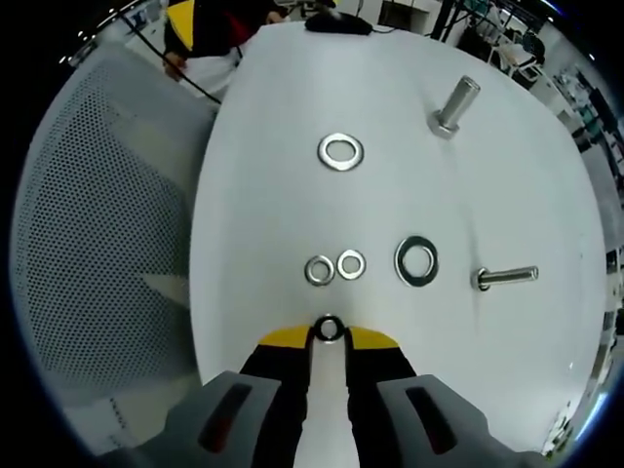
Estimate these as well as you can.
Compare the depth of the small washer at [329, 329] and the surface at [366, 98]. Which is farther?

The surface at [366, 98], I'd say.

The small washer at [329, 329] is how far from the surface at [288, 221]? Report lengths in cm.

About 7.6 cm, straight-line.

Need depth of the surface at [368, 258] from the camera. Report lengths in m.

Approximately 0.133 m.

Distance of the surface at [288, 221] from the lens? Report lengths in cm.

About 13.8 cm.

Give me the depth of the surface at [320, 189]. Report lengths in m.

I'd estimate 0.144 m.

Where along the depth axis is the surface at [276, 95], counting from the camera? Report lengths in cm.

The camera is 16.8 cm from the surface at [276, 95].

